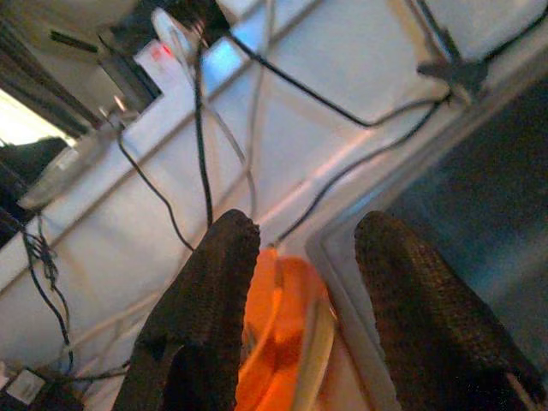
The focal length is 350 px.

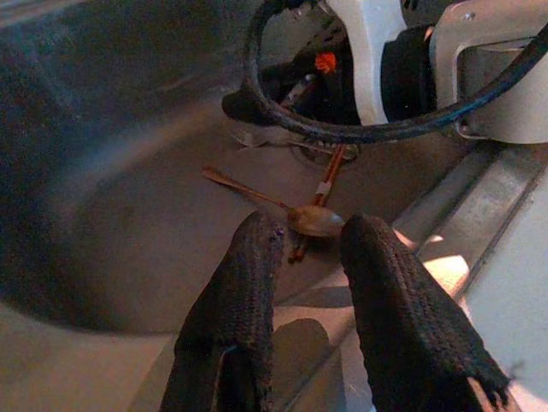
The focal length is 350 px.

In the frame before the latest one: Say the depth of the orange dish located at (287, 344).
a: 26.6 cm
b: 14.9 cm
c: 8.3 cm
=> a: 26.6 cm
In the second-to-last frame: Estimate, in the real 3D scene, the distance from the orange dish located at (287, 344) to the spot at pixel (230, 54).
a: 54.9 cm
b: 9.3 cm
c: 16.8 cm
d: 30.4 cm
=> d: 30.4 cm
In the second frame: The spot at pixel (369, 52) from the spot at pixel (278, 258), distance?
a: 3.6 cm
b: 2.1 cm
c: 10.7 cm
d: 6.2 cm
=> c: 10.7 cm
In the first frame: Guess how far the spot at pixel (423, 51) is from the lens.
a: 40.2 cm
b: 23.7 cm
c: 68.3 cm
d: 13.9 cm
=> a: 40.2 cm
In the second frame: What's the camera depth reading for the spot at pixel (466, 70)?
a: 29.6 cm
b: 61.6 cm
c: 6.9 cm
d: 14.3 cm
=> d: 14.3 cm
